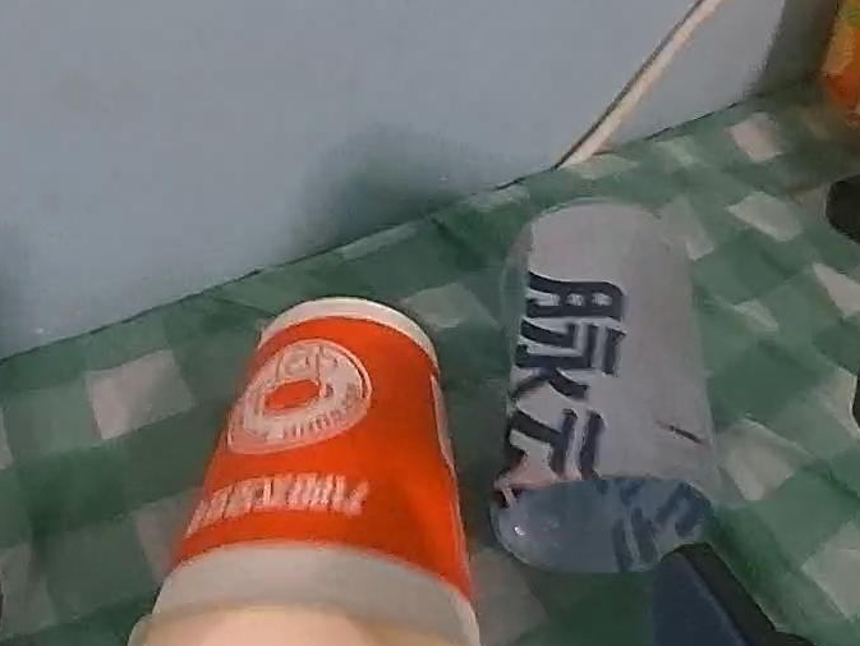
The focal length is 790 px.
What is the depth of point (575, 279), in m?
0.226
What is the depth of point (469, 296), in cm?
30.5
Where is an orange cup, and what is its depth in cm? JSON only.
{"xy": [314, 614], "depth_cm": 14.7}
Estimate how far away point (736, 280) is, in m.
0.302
